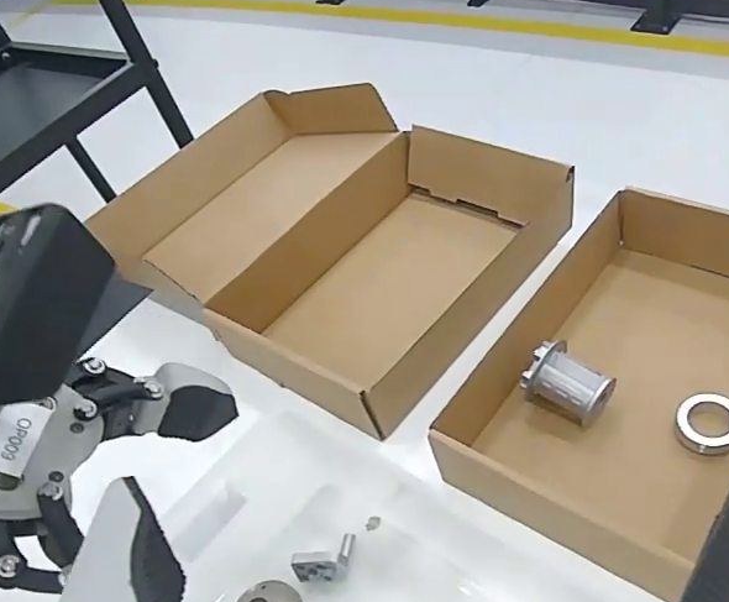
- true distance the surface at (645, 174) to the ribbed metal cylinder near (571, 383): 826 millimetres
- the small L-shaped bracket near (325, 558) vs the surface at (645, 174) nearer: The small L-shaped bracket near (325, 558)
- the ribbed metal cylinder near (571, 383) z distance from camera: 425 millimetres
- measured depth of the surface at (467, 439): 457 millimetres
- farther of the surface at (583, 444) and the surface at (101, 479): The surface at (101, 479)
